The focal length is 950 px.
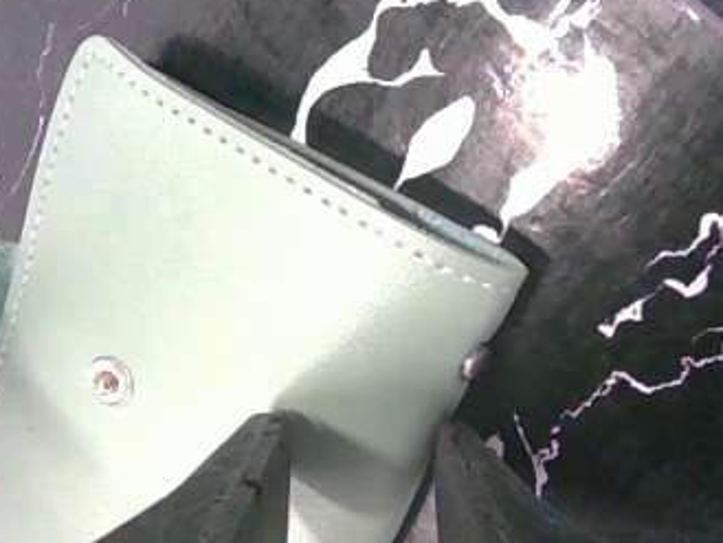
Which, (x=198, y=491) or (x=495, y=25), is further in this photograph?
(x=495, y=25)

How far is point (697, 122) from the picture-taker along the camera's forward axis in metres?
0.12

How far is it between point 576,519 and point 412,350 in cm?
3.8

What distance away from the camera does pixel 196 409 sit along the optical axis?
155 millimetres

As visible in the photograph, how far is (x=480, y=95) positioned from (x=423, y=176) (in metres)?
0.01

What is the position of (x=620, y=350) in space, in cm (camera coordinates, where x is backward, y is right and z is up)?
(-13.5, 3.7, -1.1)

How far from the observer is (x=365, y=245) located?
135mm

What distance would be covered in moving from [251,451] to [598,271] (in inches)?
2.14

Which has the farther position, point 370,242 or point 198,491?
point 370,242

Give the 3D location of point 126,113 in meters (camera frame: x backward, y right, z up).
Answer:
(-0.146, -0.036, 0.024)

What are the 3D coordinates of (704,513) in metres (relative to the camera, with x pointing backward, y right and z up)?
(-0.135, 0.050, -0.035)

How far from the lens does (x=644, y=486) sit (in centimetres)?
13.8

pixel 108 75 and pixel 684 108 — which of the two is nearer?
pixel 684 108

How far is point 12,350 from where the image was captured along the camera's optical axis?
168mm

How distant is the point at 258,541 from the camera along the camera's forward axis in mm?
109

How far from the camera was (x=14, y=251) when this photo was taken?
0.17m

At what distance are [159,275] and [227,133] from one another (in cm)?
2.7

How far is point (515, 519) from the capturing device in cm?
9.8

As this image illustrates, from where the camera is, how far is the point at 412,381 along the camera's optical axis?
140 mm

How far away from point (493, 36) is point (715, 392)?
58 mm
